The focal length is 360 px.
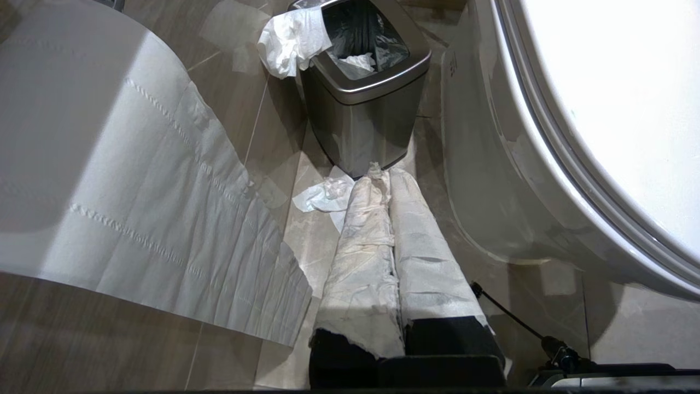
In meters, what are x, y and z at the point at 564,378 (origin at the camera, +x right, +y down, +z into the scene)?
(0.255, 0.217, 0.424)

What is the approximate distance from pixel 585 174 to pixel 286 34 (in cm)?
49.0

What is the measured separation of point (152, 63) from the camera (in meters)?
0.146

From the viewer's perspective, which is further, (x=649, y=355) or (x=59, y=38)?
(x=649, y=355)

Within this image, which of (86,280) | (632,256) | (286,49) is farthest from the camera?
(286,49)

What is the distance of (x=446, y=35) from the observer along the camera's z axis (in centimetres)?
96.6

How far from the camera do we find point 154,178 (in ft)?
0.507

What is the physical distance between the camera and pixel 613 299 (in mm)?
685

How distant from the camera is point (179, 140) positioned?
0.554 ft

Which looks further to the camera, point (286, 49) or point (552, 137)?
point (286, 49)

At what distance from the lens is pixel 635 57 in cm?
31.9

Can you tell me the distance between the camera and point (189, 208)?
7.28 inches

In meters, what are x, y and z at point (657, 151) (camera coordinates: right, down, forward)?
(0.255, -0.041, 0.295)

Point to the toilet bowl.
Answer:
[492,180]

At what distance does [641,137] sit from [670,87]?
0.061m

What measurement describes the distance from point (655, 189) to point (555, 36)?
0.160 metres

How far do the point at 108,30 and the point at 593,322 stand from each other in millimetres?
824

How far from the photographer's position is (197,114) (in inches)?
7.06
